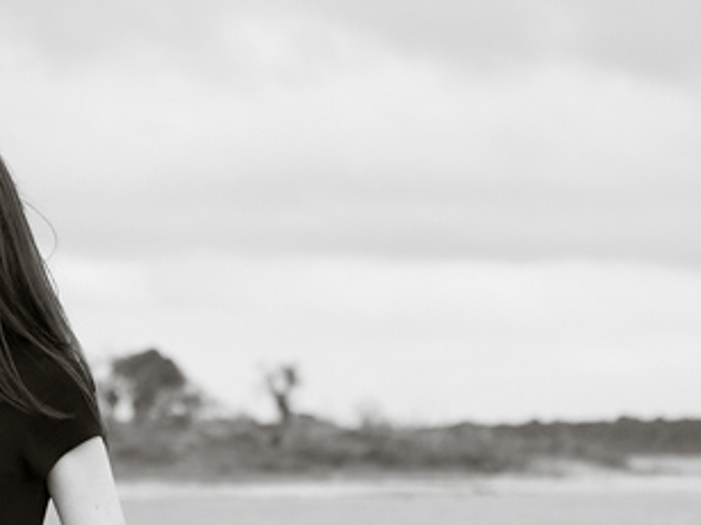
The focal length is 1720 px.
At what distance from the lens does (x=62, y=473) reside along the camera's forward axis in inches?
120

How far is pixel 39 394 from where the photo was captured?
3.03 m

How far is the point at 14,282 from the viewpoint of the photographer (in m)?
3.07

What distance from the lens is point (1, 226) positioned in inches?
122

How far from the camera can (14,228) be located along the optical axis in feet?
10.2

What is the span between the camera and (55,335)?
309 cm

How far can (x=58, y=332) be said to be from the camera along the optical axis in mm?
3099

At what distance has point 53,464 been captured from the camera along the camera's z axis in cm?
304
